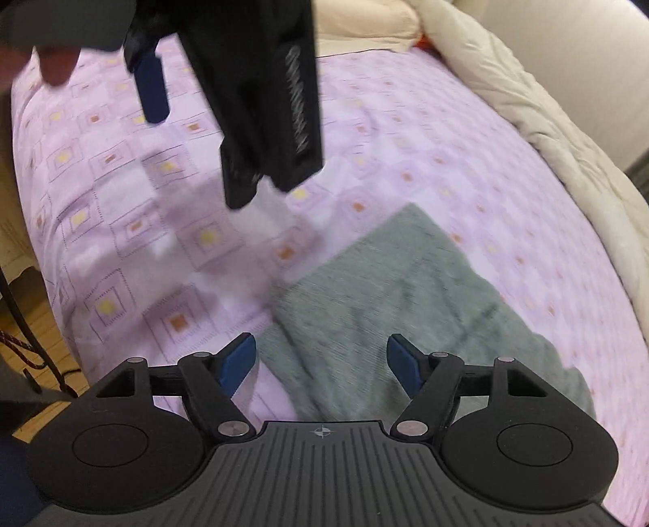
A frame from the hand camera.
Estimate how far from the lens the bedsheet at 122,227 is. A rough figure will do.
7 inches.
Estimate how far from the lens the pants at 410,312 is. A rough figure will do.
8 inches.
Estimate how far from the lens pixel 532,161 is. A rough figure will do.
22 inches.
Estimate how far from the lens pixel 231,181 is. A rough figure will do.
6 inches.
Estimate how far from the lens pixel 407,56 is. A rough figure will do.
22 inches.
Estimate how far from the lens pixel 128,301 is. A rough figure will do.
6 inches.
